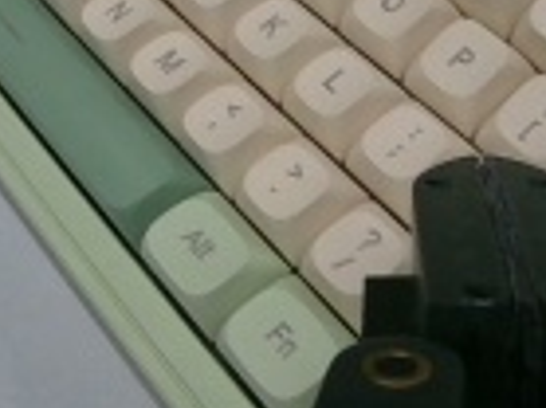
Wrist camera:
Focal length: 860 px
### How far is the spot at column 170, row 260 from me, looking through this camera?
That's 0.151 m.

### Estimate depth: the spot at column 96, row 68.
Maybe 0.177 m.

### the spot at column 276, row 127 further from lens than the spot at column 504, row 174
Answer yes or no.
Yes.

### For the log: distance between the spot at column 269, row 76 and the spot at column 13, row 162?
~0.053 m

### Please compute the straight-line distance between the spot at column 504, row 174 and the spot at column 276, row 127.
Around 0.063 m, point to point.

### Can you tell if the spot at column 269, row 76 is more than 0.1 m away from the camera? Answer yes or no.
Yes.

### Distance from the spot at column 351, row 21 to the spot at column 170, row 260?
roughly 0.057 m

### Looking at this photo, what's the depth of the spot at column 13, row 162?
Approximately 0.176 m.

